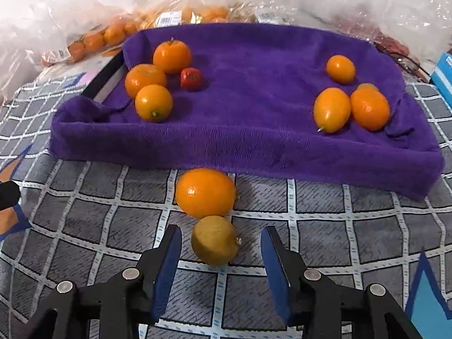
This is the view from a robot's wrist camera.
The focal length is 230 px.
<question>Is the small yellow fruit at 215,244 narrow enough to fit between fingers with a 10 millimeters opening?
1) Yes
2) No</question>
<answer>2</answer>
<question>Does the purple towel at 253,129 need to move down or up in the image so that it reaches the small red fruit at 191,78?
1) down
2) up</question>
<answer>2</answer>
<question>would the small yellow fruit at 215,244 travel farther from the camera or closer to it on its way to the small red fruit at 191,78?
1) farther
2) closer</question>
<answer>1</answer>
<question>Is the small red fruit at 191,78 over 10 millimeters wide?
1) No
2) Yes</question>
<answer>2</answer>
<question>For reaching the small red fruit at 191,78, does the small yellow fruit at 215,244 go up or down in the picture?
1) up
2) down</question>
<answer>1</answer>
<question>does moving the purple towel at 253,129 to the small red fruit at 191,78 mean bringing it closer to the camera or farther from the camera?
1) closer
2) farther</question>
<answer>2</answer>
